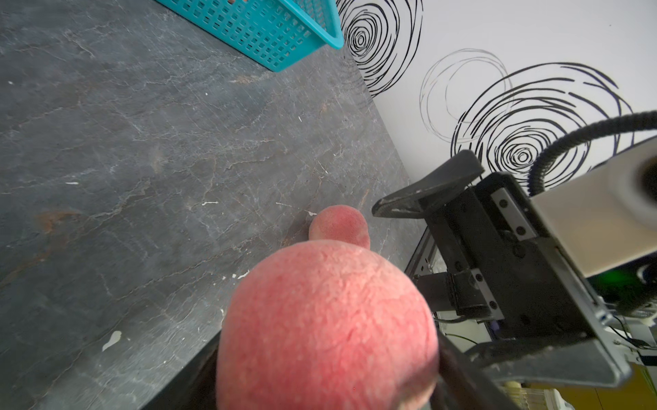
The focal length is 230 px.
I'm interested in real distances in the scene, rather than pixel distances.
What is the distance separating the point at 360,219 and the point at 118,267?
22.4cm

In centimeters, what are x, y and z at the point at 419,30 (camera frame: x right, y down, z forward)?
(23.3, -41.6, 57.4)

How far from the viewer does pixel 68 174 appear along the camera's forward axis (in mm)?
161

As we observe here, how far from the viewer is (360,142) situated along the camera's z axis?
19.61 inches

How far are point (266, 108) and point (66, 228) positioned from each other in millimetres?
239

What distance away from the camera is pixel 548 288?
13.5 centimetres

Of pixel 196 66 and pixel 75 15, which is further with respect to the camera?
pixel 196 66

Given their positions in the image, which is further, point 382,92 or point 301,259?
point 382,92

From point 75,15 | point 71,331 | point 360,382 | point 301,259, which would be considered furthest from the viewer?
point 75,15

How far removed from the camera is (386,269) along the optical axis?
0.262ft

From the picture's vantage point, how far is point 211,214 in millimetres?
224

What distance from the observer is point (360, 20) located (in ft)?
2.100

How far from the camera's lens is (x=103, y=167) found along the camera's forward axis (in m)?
0.175

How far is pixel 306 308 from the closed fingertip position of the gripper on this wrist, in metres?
0.039

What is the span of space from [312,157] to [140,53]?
223mm

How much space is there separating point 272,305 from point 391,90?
2.310ft

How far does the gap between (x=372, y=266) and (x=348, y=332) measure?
0.076 feet

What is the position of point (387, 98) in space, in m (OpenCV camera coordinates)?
(0.176, -0.294, 0.664)

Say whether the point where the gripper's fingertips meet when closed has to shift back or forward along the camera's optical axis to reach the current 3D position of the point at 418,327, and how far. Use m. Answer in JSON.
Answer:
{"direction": "back", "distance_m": 0.024}

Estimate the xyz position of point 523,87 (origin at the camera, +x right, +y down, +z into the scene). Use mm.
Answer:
(433, -247, 505)

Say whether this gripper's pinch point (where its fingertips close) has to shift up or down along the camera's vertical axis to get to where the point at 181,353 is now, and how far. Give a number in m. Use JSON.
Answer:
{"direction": "down", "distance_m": 0.054}

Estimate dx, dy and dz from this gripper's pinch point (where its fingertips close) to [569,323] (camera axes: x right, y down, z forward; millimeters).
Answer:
(135, 10, 32)

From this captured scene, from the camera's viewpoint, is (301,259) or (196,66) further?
(196,66)

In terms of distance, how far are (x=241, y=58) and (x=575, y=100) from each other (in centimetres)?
64.7

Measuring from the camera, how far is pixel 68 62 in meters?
0.180

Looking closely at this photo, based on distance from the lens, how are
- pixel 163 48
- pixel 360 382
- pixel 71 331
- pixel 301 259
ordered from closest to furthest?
pixel 360 382, pixel 301 259, pixel 71 331, pixel 163 48

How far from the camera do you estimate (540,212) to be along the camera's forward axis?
5.91 inches
